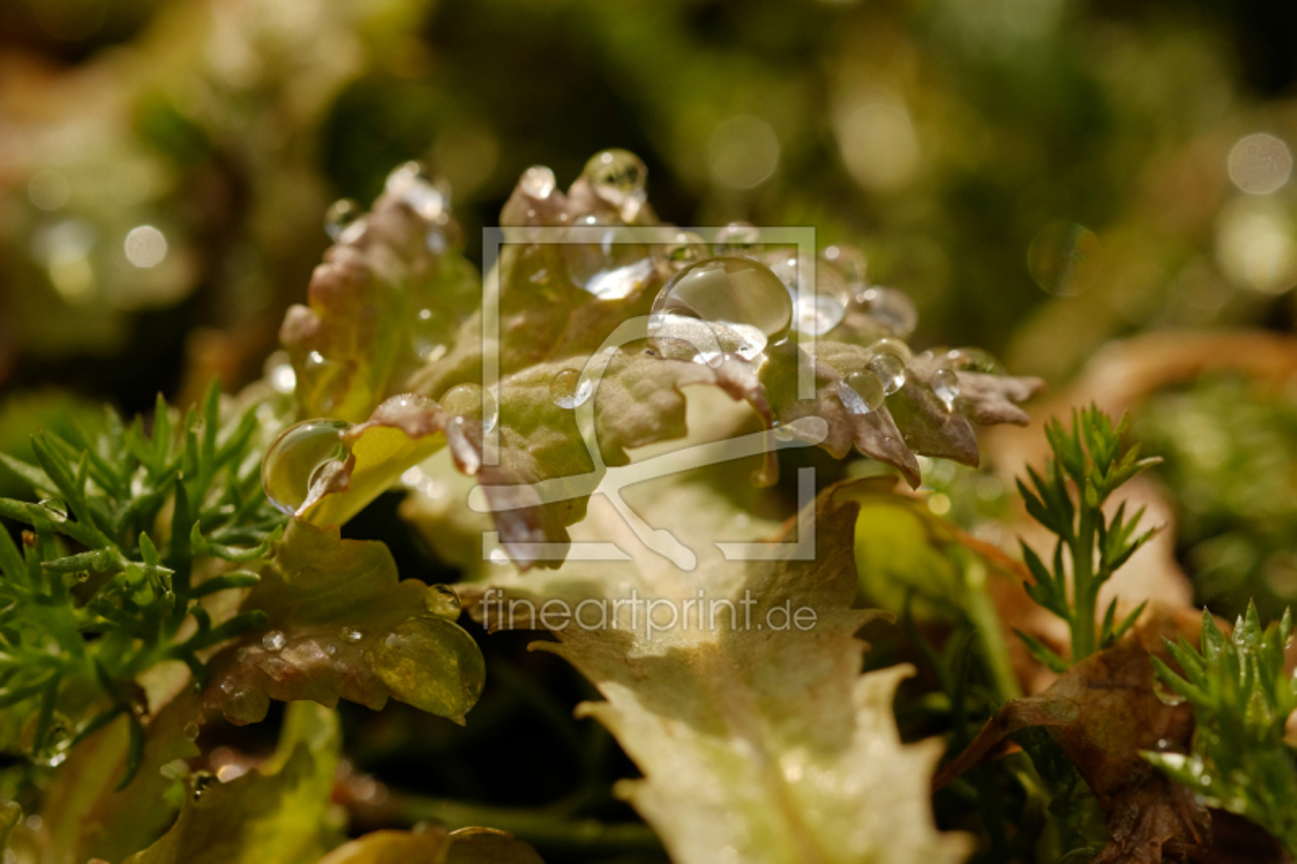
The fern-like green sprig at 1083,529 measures 0.008 m across.
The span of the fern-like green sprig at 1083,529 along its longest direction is 0.017 m.
